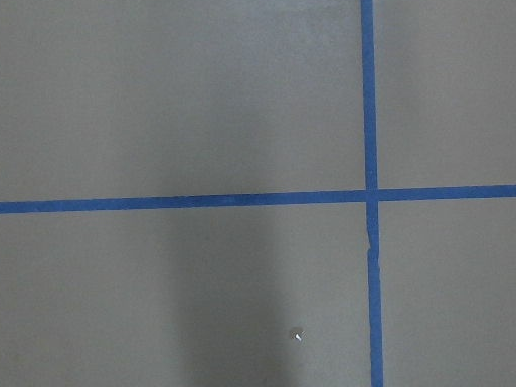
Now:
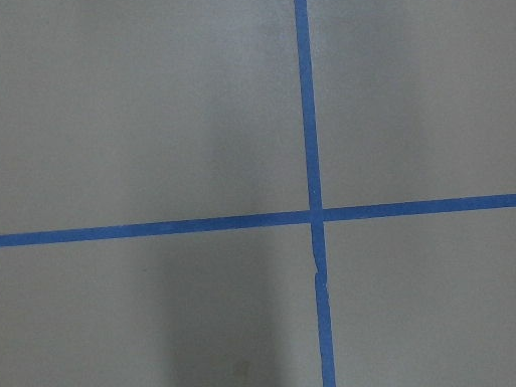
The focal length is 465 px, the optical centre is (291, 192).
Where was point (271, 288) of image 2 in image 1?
[325, 261]
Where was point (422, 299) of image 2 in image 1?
[468, 277]
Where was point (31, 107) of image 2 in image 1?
[99, 76]
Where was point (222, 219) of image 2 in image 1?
[282, 194]
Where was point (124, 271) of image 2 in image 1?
[186, 239]
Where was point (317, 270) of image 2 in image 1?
[370, 247]
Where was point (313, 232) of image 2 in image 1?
[368, 211]
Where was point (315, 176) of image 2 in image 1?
[372, 157]
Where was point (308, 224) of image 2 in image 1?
[363, 203]
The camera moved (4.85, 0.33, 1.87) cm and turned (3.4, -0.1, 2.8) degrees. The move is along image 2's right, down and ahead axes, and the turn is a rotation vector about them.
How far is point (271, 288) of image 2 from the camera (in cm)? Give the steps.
In image 1: (325, 261)
Lens distortion: small
Corrected for the turn = (325, 261) rotated by (-3.4, 0.1, -2.8) degrees = (330, 288)
Disparity in x = 330 - 271 = 59 px
Pixels from centre = 330 - 291 = 39 px
Depth = (focal length × move right - pixels from centre × move ahead) / disparity = (465 × 4.85 - 39 × 1.87) / 59 = (2255.25 - 72.93) / 59 = 2182.32 / 59 = 37.0 cm
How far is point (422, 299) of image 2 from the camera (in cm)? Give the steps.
In image 1: (468, 277)
Lens distortion: small
Corrected for the turn = (468, 277) rotated by (-3.4, 0.1, -2.8) degrees = (476, 297)
Disparity in x = 476 - 422 = 54 px
Pixels from centre = 476 - 291 = 185 px
Depth = (focal length × move right - pixels from centre × move ahead) / disparity = (465 × 4.85 - 185 × 1.87) / 54 = (2255.25 - 345.95) / 54 = 1909.3 / 54 = 35.4 cm
